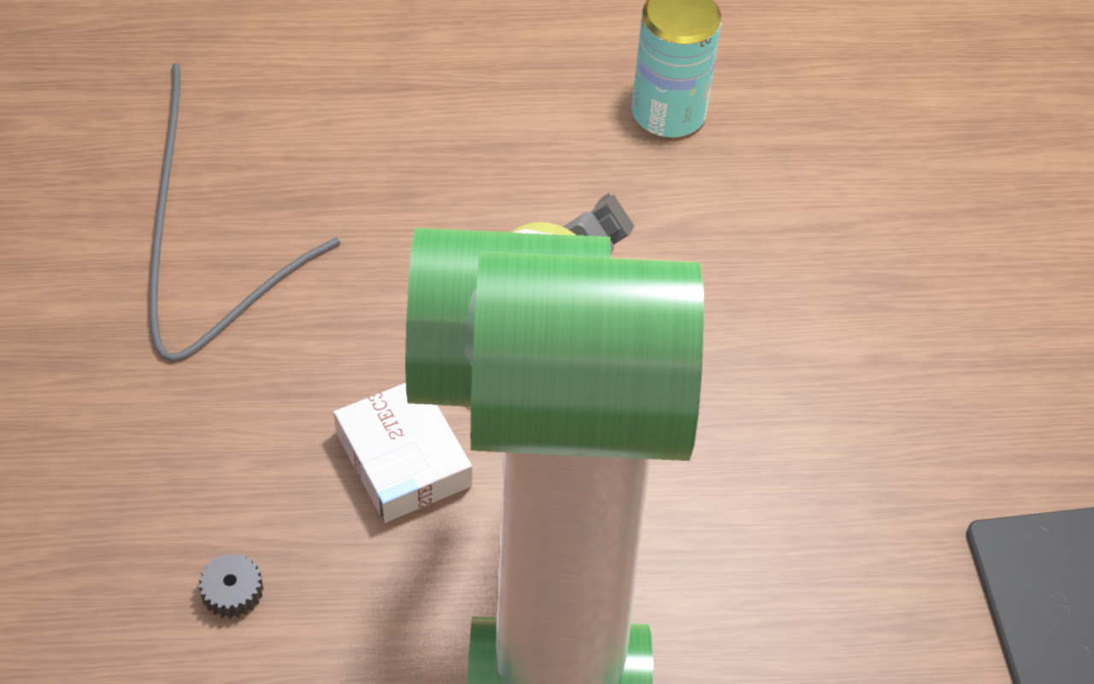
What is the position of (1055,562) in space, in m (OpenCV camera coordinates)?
(0.373, 0.162, 1.330)

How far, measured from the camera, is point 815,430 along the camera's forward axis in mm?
1404

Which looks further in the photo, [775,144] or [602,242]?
[775,144]

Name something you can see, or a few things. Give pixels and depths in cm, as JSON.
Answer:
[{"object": "can", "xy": [675, 65], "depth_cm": 149.9}]

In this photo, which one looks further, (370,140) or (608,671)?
(370,140)

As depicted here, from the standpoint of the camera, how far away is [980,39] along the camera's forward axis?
1662 mm

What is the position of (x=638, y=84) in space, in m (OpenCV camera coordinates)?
(0.078, -0.220, 1.548)

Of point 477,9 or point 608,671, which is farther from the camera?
point 477,9

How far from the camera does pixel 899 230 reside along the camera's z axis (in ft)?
5.00

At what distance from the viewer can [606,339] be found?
2.703ft

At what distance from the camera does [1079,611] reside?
1306mm

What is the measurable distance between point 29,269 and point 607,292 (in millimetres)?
775

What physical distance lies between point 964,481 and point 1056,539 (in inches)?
3.21

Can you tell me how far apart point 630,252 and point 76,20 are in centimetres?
55.5

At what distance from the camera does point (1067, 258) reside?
4.967 ft

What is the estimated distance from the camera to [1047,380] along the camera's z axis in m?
1.44

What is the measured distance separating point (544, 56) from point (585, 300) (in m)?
0.83

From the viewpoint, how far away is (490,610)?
1303 millimetres
